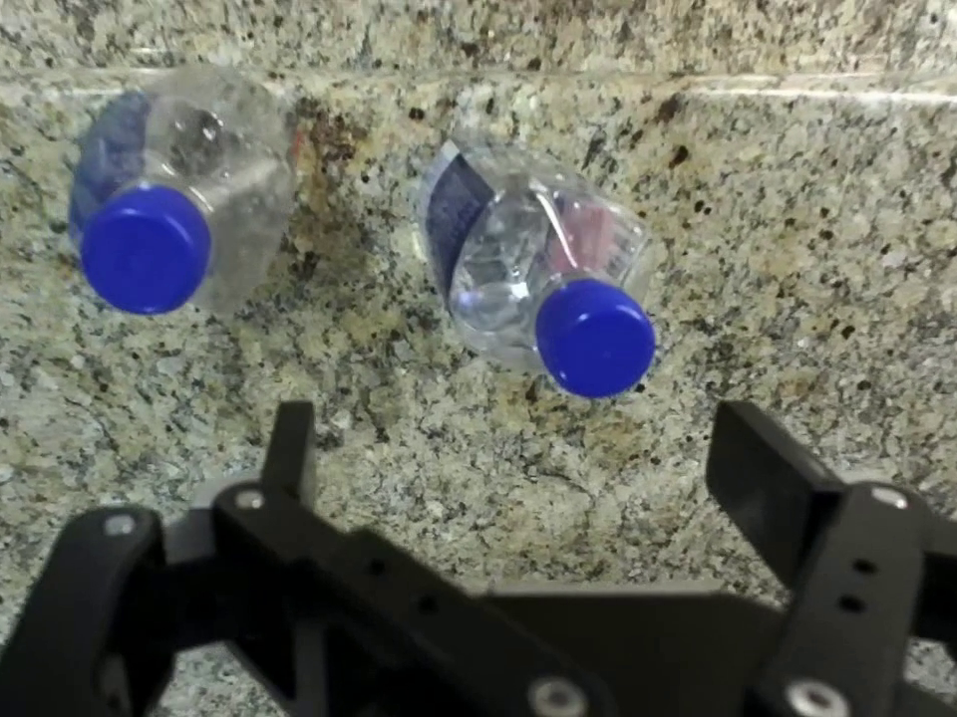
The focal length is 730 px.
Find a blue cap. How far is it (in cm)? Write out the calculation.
Pixel: (149, 242)
Endpoints: (102, 296), (194, 204)
Apparent size = √((194 - 102)² + (296 - 204)²) = 130 px
Real size ≈ 3.3 cm
Depth = focal length · real size / apparent size = 730 · 3.3 / 130 = 18.5 cm
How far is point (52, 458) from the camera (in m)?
0.411
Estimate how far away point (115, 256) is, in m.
0.181
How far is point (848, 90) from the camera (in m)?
0.355
